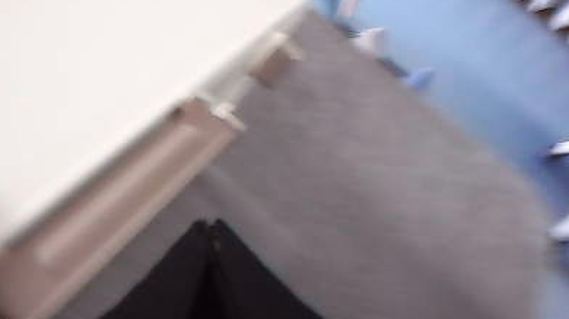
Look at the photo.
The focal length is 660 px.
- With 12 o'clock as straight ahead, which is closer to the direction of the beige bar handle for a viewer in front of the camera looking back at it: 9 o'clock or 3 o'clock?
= 3 o'clock
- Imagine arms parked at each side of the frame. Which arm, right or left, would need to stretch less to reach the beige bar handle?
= left
